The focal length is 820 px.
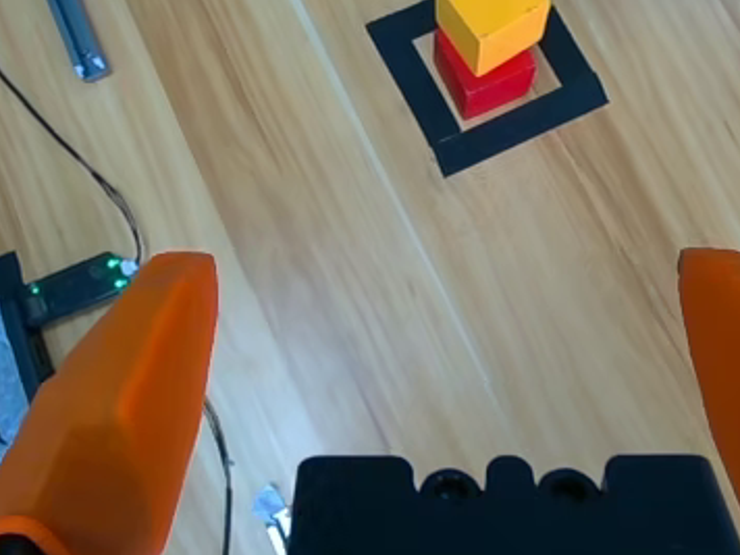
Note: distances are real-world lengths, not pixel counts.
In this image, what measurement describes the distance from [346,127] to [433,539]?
39.2 cm

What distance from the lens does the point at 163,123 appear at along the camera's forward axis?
46.0cm

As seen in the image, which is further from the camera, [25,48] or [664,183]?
[25,48]

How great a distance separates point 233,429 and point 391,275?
0.11 meters

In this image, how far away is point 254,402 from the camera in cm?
43.2

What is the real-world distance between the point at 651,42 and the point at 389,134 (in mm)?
158

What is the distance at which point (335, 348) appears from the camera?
43.3 centimetres

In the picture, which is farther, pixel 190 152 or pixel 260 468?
pixel 190 152

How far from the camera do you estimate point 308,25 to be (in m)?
0.46

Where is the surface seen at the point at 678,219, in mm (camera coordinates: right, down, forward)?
(167, -32, 431)

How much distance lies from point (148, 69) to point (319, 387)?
0.672 feet

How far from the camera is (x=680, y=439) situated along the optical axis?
0.41 metres

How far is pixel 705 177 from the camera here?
1.423 ft

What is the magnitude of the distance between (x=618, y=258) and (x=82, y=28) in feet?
1.06

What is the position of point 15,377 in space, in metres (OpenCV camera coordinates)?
(-0.177, 0.049, 0.420)

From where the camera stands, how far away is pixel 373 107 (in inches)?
17.85

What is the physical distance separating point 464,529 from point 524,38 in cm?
34.9

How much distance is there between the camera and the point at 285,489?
1.388ft

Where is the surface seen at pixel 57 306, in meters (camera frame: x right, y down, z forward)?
(-0.162, 0.015, 0.434)

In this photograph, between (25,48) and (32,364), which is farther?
(25,48)

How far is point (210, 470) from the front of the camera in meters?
0.43
